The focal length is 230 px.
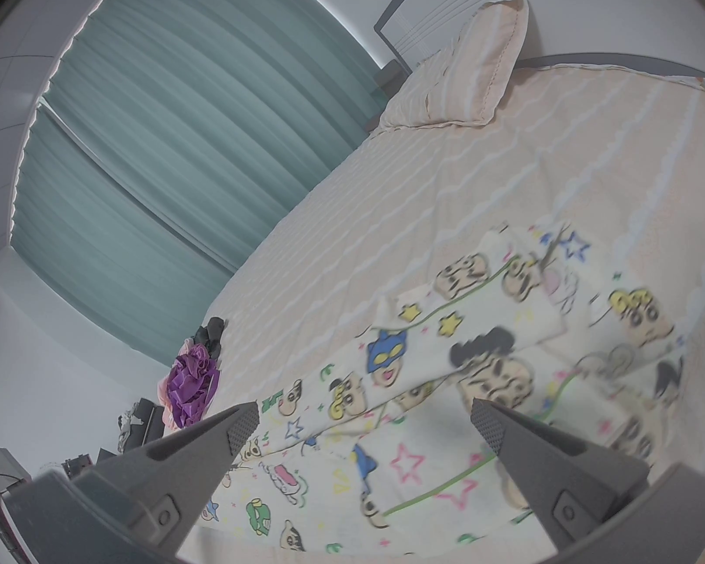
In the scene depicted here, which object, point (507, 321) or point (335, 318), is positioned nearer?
point (507, 321)

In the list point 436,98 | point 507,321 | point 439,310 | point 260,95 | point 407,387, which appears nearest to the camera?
point 507,321

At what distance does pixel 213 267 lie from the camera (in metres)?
1.60

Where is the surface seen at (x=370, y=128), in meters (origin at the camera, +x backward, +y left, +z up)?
(-1.349, -0.114, 1.028)

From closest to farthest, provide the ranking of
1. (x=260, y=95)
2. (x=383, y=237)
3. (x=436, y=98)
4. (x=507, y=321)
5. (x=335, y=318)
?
(x=507, y=321)
(x=335, y=318)
(x=383, y=237)
(x=436, y=98)
(x=260, y=95)

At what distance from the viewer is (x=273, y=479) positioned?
0.18 metres

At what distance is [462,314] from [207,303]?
2.08m

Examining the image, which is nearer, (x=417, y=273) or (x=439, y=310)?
(x=439, y=310)

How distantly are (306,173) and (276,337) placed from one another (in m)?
1.31

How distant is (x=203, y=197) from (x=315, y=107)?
94.6 cm

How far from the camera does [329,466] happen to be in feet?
0.52

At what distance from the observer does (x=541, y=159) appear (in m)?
0.21

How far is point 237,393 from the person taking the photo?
0.40 m

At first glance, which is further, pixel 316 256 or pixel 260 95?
pixel 260 95

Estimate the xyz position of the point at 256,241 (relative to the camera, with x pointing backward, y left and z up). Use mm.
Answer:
(-1579, 704, 299)

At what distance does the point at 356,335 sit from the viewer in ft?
0.86

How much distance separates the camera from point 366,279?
319 mm

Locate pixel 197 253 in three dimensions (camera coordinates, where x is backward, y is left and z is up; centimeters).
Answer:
(-151.6, 118.0, 22.3)

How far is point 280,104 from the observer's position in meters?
1.15

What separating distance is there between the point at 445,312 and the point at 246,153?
157.2 centimetres

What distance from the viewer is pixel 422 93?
1.721 ft

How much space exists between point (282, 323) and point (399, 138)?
0.65m

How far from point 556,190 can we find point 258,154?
155.0cm
